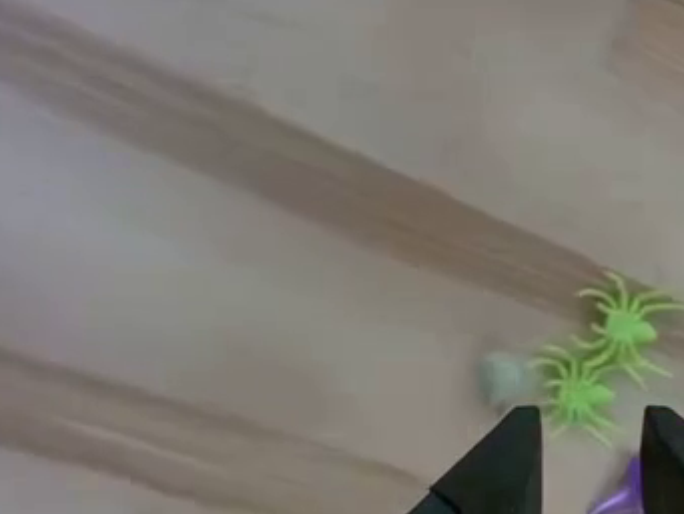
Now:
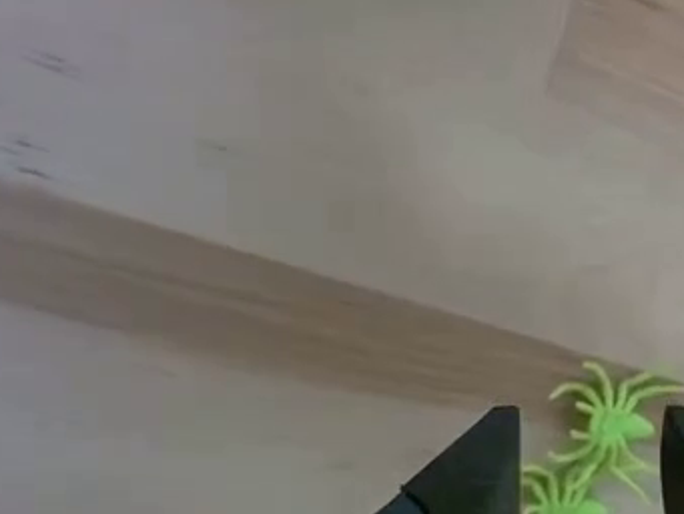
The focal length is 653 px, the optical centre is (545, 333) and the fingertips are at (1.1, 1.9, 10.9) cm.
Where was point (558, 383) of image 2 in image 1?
[582, 287]
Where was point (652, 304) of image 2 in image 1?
[668, 238]
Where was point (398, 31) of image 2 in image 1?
[496, 12]
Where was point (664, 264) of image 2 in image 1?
[682, 209]
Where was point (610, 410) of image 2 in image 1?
[624, 314]
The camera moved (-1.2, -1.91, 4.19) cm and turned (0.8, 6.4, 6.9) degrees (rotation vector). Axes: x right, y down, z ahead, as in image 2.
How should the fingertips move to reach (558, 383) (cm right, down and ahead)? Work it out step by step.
In image 1: (582, 287)
Lens distortion: small
Without the rotation = (582, 287) rotated by (-0.8, -6.4, -6.9) degrees = (504, 296)
Parallax in y = 296 - 383 = -87 px
Pixels from centre = 296 - 333 = -37 px
Depth = (focal length × move down - pixels from centre × move ahead) / parallax = (653 × (-1.91) - (-37) × 4.19) / (-87) = (-1247.23 - (-155.03)) / (-87) = -1092.2 / (-87) = 12.6 cm
Right of the camera = (x - centre x) × depth / focal length = (558 - 545) × 12.6 / 653 = 0.3 cm
Down from the camera = (y - centre y) × depth / focal length = (383 - 333) × 12.6 / 653 = 1.0 cm
From the fingertips = (right, down, depth) - fingertips = (0.3, 1.0, 12.6) - (1.1, 1.9, 10.9) = (-0.8, -0.9, 1.7) cm
Is that point where the fingertips would close? no
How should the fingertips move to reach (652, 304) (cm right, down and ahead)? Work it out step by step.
In image 1: (668, 238)
Lens distortion: small
Without the rotation = (668, 238) rotated by (-0.8, -6.4, -6.9) degrees = (582, 239)
Parallax in x = 582 - 652 = -70 px
Pixels from centre = 582 - 545 = 37 px
Depth = (focal length × move right - pixels from centre × move ahead) / parallax = (653 × (-1.2) - 37 × 4.19) / (-70) = (-783.6 - 155.03) / (-70) = -938.63 / (-70) = 13.4 cm
Right of the camera = (x - centre x) × depth / focal length = (652 - 545) × 13.4 / 653 = 2.2 cm
Down from the camera = (y - centre y) × depth / focal length = (304 - 333) × 13.4 / 653 = -0.6 cm
From the fingertips = (right, down, depth) - fingertips = (2.2, -0.6, 13.4) - (1.1, 1.9, 10.9) = (1.1, -2.5, 2.5) cm
Is that point where the fingertips would close? no
